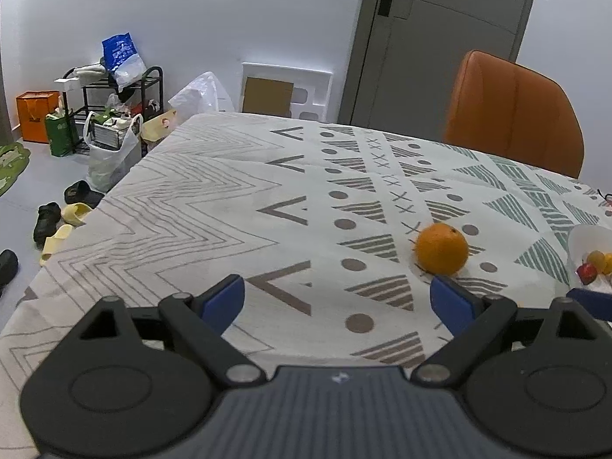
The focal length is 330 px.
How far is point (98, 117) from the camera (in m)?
1.239
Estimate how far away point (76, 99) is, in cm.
140.4
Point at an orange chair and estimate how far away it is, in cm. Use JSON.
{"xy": [515, 113], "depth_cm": 73.6}
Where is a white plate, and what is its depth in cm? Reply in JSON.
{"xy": [603, 240], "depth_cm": 28.6}
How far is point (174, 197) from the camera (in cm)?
26.3
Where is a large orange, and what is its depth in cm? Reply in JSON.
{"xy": [442, 249], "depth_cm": 23.7}
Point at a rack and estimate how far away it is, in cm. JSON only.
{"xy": [116, 102], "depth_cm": 136.8}
